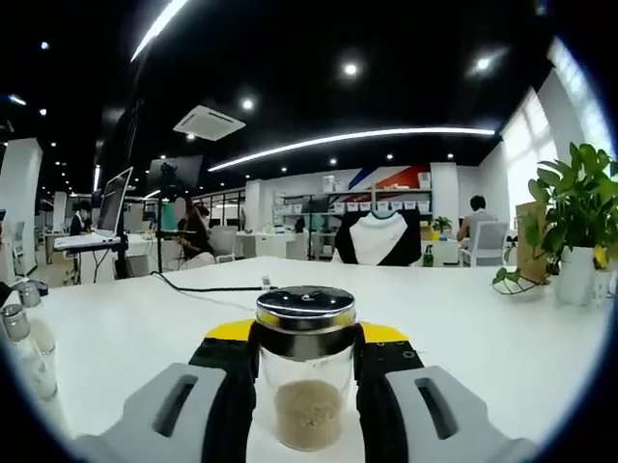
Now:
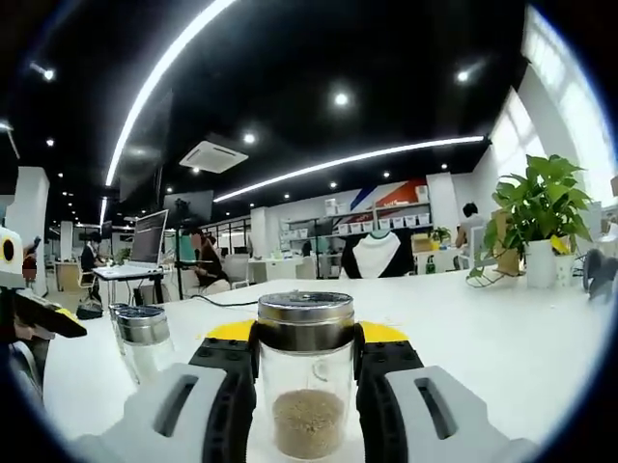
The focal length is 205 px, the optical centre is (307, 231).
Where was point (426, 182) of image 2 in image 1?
[429, 170]
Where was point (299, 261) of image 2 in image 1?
[291, 238]
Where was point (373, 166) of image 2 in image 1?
[376, 146]
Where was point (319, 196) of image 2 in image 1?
[316, 172]
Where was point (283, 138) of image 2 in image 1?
[284, 108]
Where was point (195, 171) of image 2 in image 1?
[190, 137]
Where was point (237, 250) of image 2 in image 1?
[229, 222]
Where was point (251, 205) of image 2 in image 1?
[246, 177]
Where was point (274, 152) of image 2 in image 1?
[273, 122]
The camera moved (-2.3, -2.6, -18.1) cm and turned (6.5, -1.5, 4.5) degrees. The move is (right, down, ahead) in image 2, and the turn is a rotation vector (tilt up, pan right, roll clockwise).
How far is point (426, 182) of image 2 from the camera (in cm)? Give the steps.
Same point in image 1: (429, 170)
Lens distortion: too large to triangulate
Depth by eye ≈ 449.5 cm
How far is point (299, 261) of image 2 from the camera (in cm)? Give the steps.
Same point in image 1: (291, 238)
Lens distortion: small
Without the rotation = (291, 238) rotated by (-6.5, 1.5, -4.5) degrees = (298, 262)
Disparity in x = 298 - 299 = -1 px, too small to triangulate
Depth by eye ≈ 395.7 cm
